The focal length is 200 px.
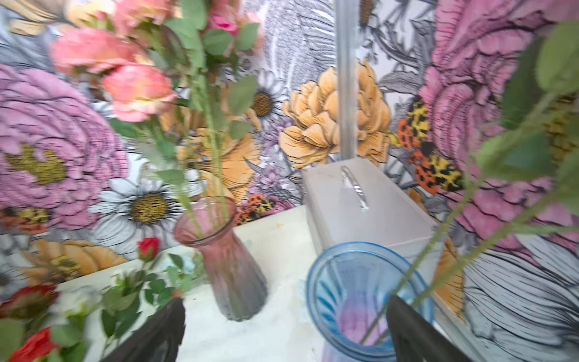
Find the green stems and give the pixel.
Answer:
(475, 252)

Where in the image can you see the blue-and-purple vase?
(370, 307)

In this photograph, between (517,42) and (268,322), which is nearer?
(517,42)

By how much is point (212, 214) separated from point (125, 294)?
0.363 meters

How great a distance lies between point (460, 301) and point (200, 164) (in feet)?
2.025

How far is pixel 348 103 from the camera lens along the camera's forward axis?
0.520m

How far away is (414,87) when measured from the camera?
339mm

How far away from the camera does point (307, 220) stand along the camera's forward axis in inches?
21.51

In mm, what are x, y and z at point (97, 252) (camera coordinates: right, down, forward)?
(-533, 167, 576)

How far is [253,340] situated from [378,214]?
30.3cm

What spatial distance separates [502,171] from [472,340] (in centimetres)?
38.6

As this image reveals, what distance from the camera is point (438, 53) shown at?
287mm

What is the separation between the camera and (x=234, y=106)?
1.083ft

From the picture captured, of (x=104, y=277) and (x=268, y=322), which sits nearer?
(x=268, y=322)

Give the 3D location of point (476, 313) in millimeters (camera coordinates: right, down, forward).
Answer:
(323, 194, 338)

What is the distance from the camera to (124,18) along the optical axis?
30.0cm

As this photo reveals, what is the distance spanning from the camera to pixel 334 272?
0.677ft

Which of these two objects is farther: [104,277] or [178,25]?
[104,277]

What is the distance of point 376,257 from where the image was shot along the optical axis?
0.202 meters
